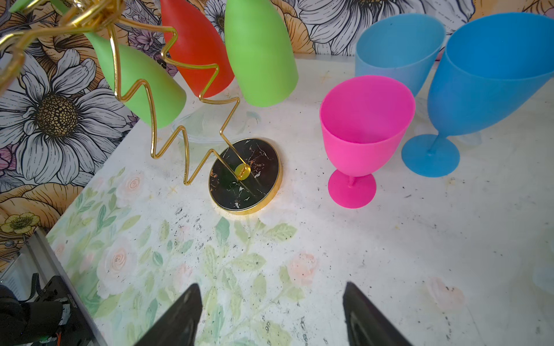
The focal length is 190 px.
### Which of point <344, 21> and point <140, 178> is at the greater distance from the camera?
Point <140, 178>.

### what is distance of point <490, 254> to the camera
0.241 m.

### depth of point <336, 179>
0.339 m.

